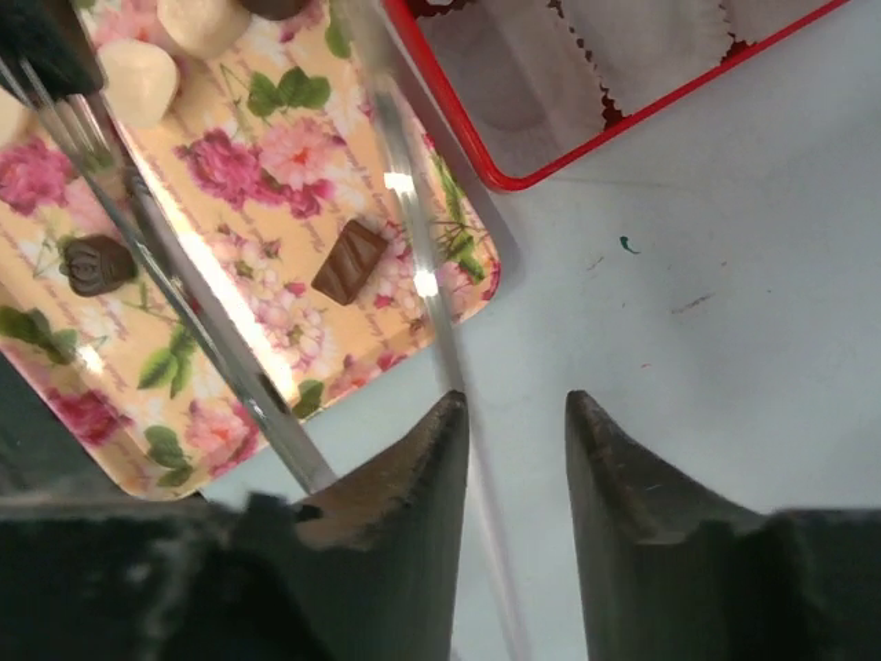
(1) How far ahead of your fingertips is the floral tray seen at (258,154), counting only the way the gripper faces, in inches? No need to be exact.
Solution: 6 in.
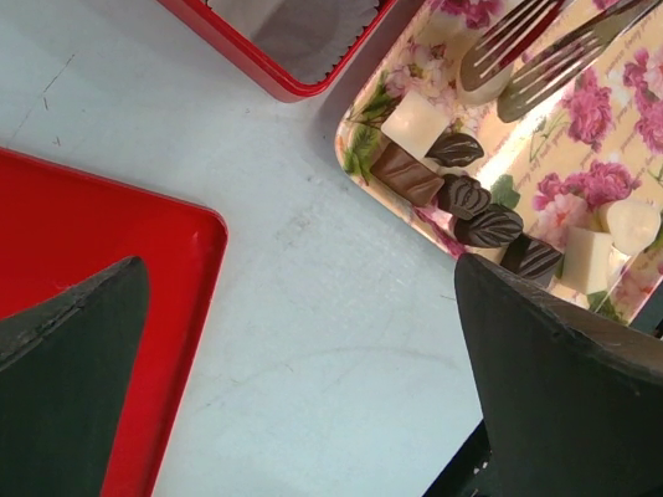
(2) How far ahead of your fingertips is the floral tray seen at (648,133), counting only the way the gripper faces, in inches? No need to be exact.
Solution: 6 in.
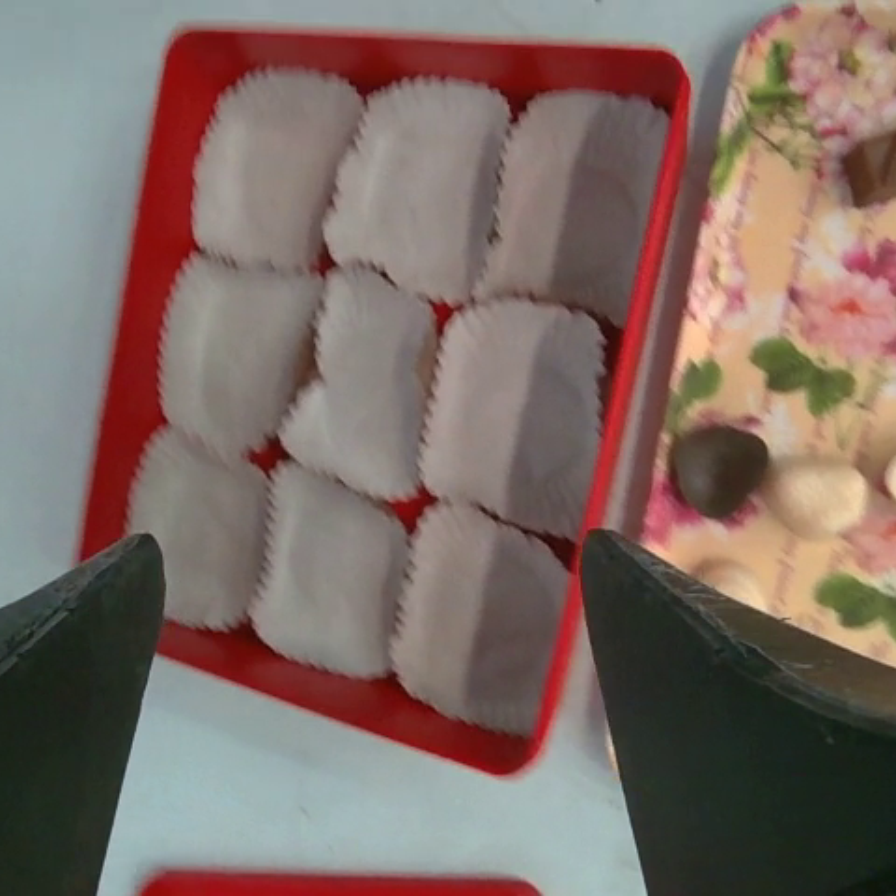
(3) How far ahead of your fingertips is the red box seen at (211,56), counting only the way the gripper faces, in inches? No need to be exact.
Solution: 10 in.
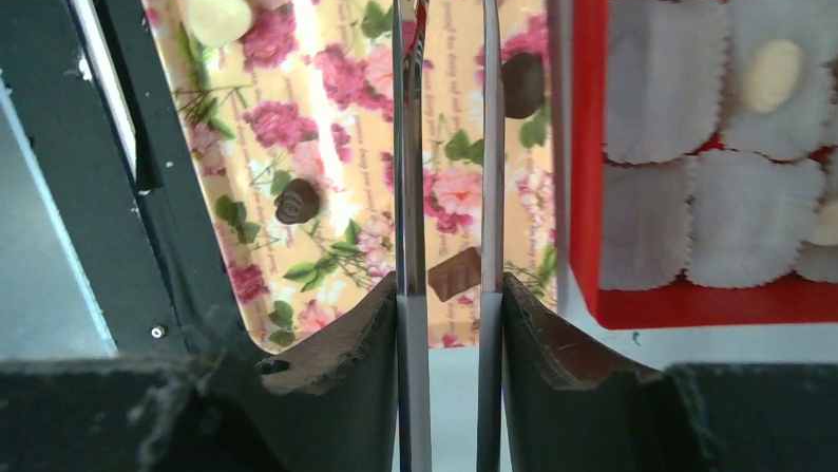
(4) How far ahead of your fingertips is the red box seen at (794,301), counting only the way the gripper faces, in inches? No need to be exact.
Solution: 2 in.
